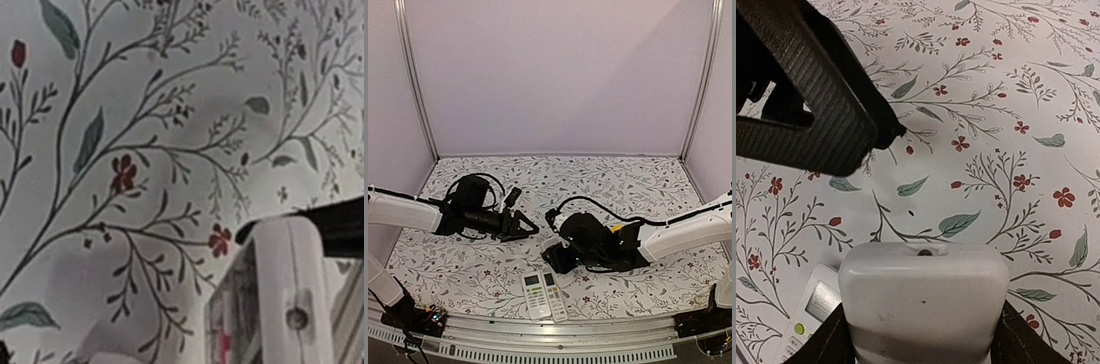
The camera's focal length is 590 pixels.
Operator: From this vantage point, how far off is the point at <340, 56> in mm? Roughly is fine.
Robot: roughly 429 mm
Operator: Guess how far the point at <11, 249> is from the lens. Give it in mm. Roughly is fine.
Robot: roughly 196 mm
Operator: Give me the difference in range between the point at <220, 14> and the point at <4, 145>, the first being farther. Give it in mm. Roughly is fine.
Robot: roughly 107 mm
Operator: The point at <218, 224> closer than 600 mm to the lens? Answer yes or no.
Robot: yes
